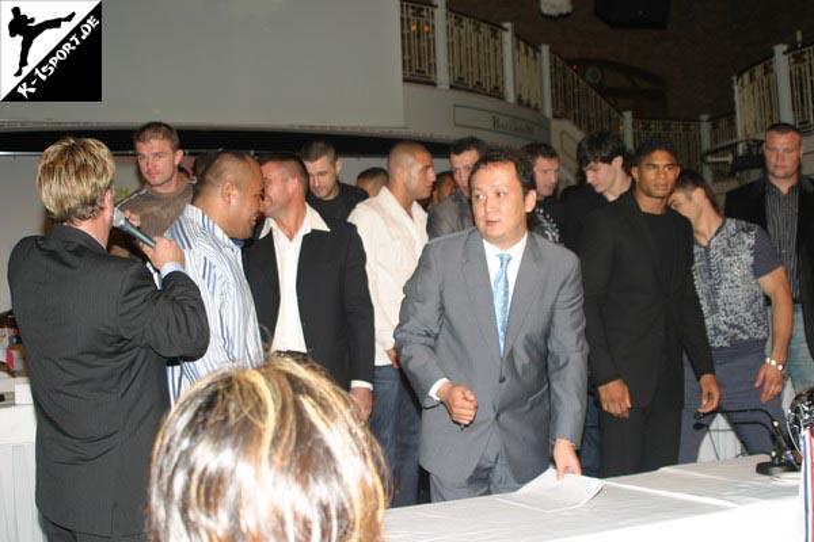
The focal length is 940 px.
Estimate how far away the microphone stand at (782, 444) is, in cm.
246.7
